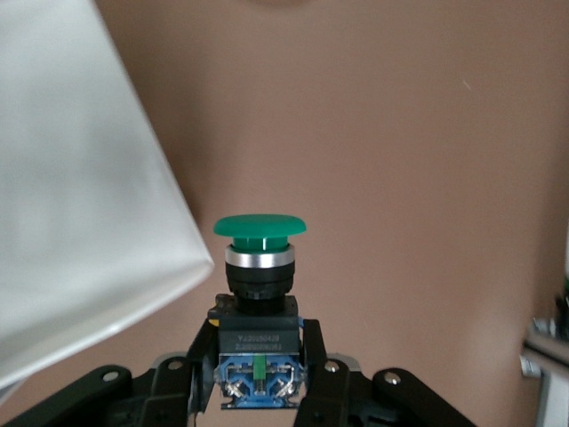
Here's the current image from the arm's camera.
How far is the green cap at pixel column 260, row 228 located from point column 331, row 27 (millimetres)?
338 mm
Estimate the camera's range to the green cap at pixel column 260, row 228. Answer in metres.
0.142 m.
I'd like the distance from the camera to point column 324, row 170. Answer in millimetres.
397 mm, roughly.
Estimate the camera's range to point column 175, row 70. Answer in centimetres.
I'd estimate 35.9 cm.
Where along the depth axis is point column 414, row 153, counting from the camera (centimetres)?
Its depth is about 41.9 cm.
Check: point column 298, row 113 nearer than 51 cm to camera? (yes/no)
yes
